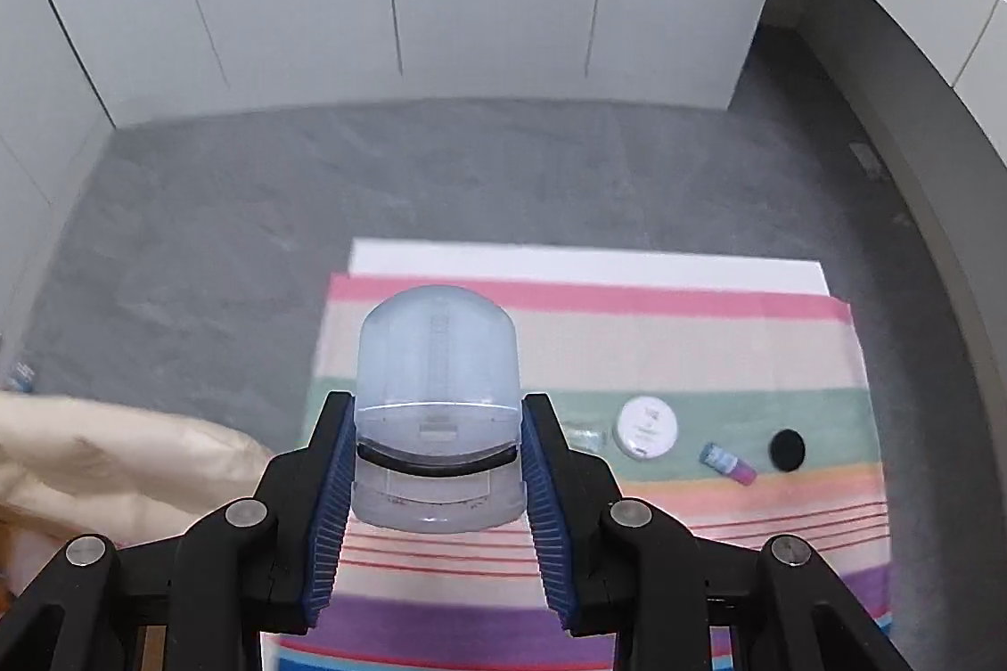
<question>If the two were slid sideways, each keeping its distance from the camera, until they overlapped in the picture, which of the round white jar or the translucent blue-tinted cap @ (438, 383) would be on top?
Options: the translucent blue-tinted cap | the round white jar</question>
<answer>the translucent blue-tinted cap</answer>
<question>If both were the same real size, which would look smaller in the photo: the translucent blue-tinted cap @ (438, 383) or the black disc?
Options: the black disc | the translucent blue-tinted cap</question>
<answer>the black disc</answer>
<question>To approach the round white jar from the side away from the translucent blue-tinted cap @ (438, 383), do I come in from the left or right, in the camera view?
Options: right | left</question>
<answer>right</answer>
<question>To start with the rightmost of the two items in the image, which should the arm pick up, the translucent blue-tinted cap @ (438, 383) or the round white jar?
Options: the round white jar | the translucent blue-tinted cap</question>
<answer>the round white jar</answer>
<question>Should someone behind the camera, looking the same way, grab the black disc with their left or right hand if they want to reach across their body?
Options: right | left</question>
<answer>left</answer>
